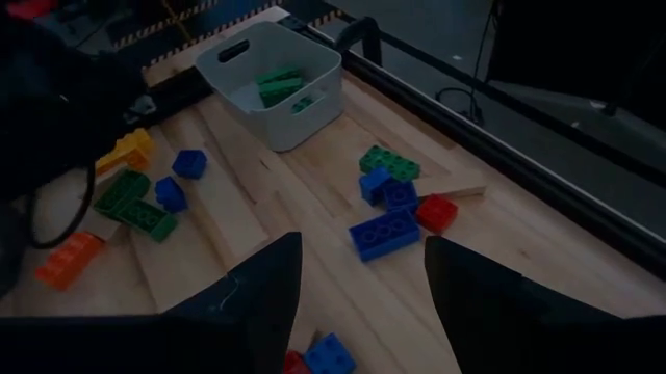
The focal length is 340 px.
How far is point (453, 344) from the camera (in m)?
0.088
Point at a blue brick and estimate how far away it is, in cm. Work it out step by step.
Position in the image: (389, 232)
Opposite edges: (356, 246), (415, 222)
Size in the image = √((415 - 356)² + (246 - 222)²) = 64 px
Real size ≈ 6.4 cm
Distance from the camera = focal length · real size / size in the image = 340 · 6.4 / 64 = 34.0 cm
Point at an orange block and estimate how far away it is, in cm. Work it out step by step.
Position in the image: (58, 273)
Opposite edges: (57, 248), (82, 271)
Size in the image = √((82 - 57)² + (271 - 248)²) = 34 px
Real size ≈ 3.8 cm
Distance from the camera = focal length · real size / size in the image = 340 · 3.8 / 34 = 38.0 cm
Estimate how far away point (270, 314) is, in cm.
7.1
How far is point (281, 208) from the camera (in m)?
0.403
